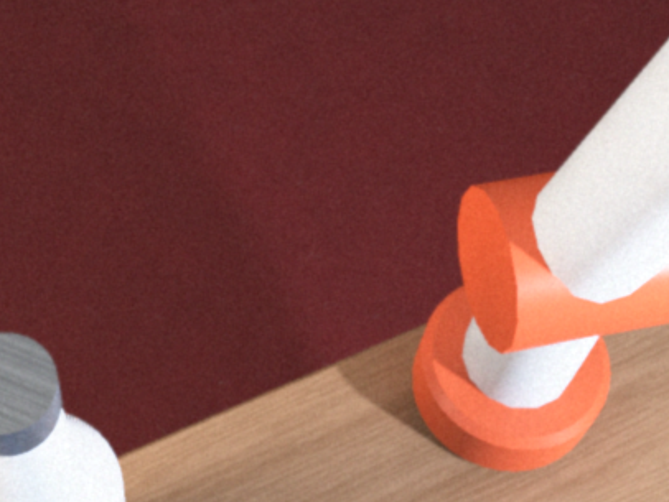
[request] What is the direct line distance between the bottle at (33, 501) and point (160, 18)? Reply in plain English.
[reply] Roughly 1.177 m.
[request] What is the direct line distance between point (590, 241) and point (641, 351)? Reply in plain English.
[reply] Roughly 0.216 m.
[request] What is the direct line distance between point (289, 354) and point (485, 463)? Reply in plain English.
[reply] Roughly 0.750 m.
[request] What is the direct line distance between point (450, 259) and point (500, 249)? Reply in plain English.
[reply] Roughly 0.926 m.
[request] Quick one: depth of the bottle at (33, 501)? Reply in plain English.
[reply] Roughly 0.410 m.
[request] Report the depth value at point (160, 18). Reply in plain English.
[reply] Around 1.533 m.
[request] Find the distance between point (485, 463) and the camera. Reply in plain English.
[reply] About 0.612 m.
